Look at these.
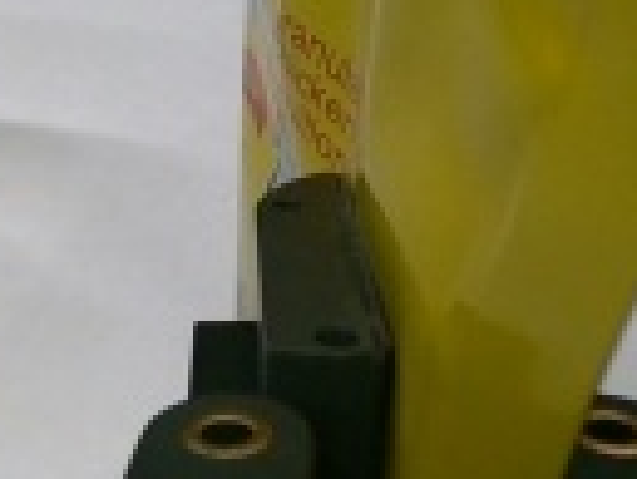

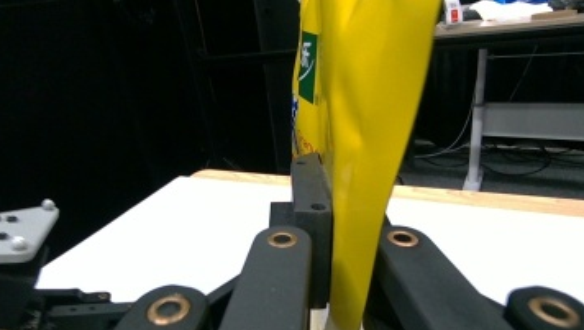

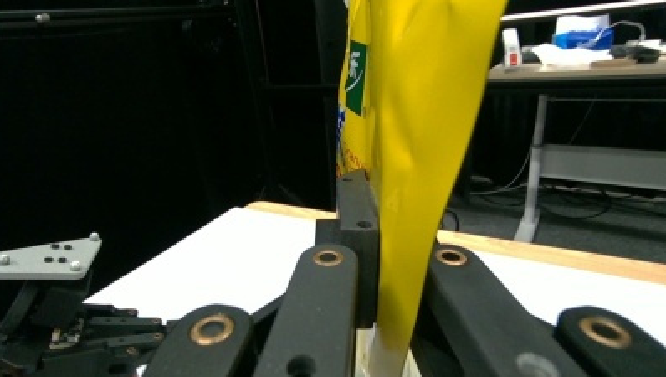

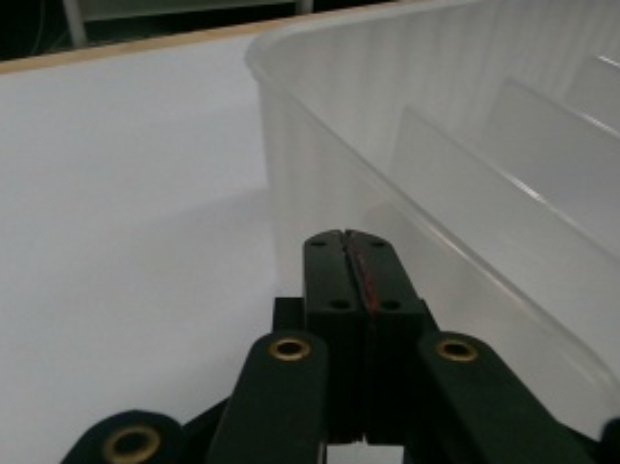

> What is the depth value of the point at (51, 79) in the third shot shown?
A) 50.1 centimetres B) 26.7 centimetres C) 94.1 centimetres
C
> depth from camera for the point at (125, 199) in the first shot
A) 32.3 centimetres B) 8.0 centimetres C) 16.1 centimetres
A
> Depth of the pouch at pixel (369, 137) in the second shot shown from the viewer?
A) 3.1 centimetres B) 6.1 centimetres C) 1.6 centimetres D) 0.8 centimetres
B
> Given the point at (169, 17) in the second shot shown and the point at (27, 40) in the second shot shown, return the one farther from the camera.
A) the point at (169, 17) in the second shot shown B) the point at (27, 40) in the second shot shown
A
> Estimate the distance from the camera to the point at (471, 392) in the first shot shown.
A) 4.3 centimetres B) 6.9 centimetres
B
